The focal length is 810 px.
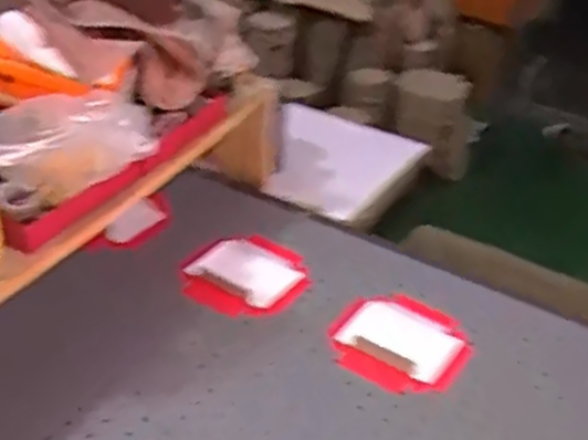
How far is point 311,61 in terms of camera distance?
8.371ft

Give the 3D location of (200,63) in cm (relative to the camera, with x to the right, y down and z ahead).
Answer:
(-12.0, -20.1, 105.5)

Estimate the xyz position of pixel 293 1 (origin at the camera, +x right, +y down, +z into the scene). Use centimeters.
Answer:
(-0.1, -75.4, 282.7)

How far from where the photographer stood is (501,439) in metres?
0.879

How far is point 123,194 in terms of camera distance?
0.957m

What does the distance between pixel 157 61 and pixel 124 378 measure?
37.2cm

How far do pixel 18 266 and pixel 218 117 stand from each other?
1.263 ft

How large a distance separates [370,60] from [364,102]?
0.173m

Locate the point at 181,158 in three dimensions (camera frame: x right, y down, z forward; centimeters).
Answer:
(-14.2, -7.8, 104.0)

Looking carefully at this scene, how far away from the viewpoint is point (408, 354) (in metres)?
0.985

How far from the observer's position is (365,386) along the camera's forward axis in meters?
0.953

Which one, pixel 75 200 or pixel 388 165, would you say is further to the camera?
pixel 388 165

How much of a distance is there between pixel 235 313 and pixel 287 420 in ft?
0.597

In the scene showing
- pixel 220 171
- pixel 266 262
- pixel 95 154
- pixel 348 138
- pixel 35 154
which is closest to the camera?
pixel 35 154

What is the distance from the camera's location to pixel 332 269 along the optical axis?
114.2cm

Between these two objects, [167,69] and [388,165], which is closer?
[167,69]

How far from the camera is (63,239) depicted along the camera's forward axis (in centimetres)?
89.2

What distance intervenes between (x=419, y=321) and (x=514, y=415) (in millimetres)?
182

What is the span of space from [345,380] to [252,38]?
5.354 feet

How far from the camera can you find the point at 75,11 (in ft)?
3.397

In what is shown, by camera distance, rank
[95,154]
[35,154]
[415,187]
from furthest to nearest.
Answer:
[415,187] > [95,154] > [35,154]

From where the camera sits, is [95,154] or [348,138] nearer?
[95,154]

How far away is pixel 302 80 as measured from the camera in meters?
2.575
